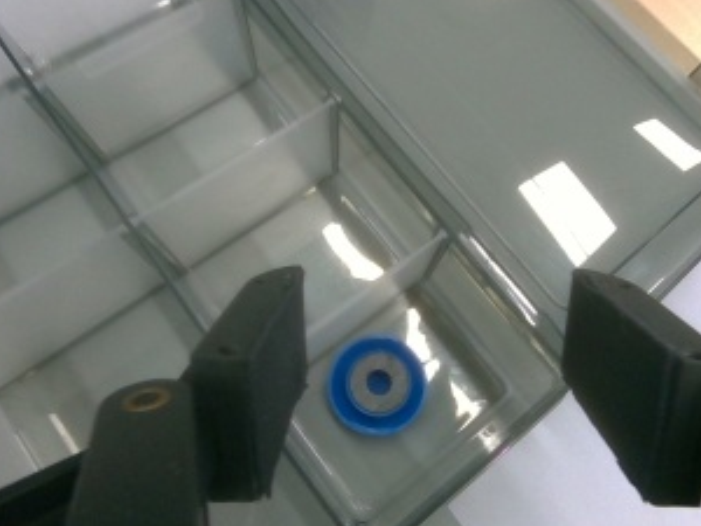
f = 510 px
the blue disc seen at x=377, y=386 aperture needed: 28 millimeters.
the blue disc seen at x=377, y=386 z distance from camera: 151 millimeters.
